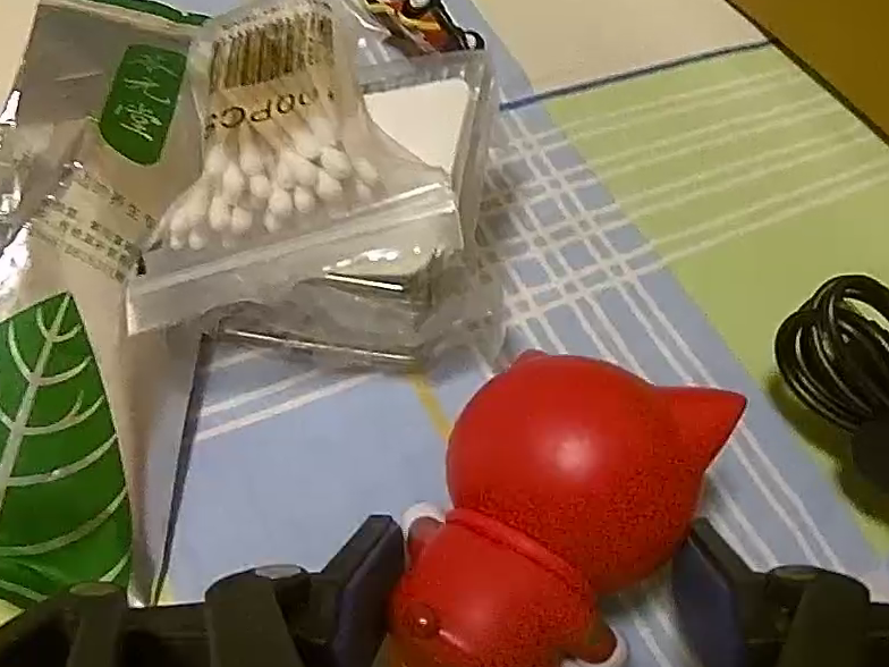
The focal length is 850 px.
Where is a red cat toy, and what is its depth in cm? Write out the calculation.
Location: (573, 469)
Endpoints: (448, 483), (646, 574)
Size in the image = sqrt((646 - 448)^2 + (574 - 483)^2) = 218 px
Real size: about 3.7 cm
Depth = focal length * real size / size in the image = 850 * 3.7 / 218 = 14.4 cm
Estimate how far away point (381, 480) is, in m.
0.187
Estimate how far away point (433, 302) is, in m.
0.188
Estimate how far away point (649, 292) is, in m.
0.227
